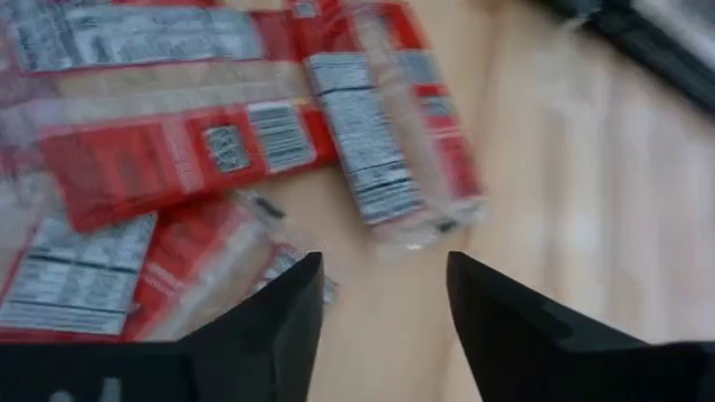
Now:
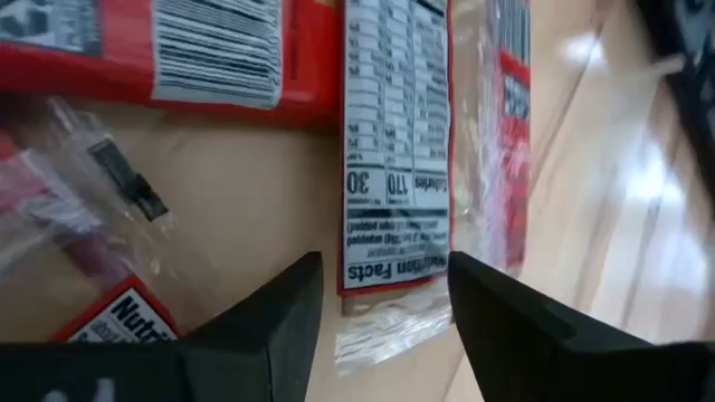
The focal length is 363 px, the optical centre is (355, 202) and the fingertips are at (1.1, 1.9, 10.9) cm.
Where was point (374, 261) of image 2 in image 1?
[379, 210]
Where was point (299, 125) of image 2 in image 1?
[325, 164]
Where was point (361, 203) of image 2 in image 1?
[360, 187]
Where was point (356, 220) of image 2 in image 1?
[364, 194]
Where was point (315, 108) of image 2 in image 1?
[328, 155]
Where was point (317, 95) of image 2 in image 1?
[326, 149]
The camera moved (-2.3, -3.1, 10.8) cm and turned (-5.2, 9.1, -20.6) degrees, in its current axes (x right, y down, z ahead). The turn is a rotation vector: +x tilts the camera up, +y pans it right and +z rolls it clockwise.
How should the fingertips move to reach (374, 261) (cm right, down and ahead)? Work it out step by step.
Match in image 1: (379, 210)
Lens distortion: small
Corrected for the turn = (379, 210) rotated by (5.2, -9.1, 20.6) degrees = (324, 175)
Parallax in y = 175 - 261 = -86 px
Pixels from centre = 175 - 202 = -27 px
Depth = (focal length * move down - pixels from centre * move ahead) / parallax = (363 * (-3.1) - (-27) * 10.8) / (-86) = (-1125.3 - (-291.6)) / (-86) = -833.7 / (-86) = 9.7 cm
Right of the camera = (x - centre x) * depth / focal length = (374 - 355) * 9.7 / 363 = 0.5 cm
Down from the camera = (y - centre y) * depth / focal length = (261 - 202) * 9.7 / 363 = 1.6 cm
Offset = (right, down, depth) - fingertips = (0.5, 1.6, 9.7) - (1.1, 1.9, 10.9) = (-0.6, -0.3, -1.2) cm
Would the fingertips close on that exact spot? yes
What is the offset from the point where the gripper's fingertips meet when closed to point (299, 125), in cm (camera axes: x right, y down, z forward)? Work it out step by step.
Match in image 1: (325, 164)
Lens distortion: small
Corrected for the turn = (325, 164) rotated by (5.2, -9.1, 20.6) degrees = (288, 111)
Parallax in y = 111 - 125 = -14 px
Pixels from centre = 111 - 202 = -91 px
Depth = (focal length * move down - pixels from centre * move ahead) / parallax = (363 * (-3.1) - (-91) * 10.8) / (-14) = (-1125.3 - (-982.8)) / (-14) = -142.5 / (-14) = 10.2 cm
Right of the camera = (x - centre x) * depth / focal length = (299 - 355) * 10.2 / 363 = -1.6 cm
Down from the camera = (y - centre y) * depth / focal length = (125 - 202) * 10.2 / 363 = -2.2 cm
Offset = (right, down, depth) - fingertips = (-1.6, -2.2, 10.2) - (1.1, 1.9, 10.9) = (-2.7, -4.1, -0.7) cm
Would the fingertips close on that exact spot? no
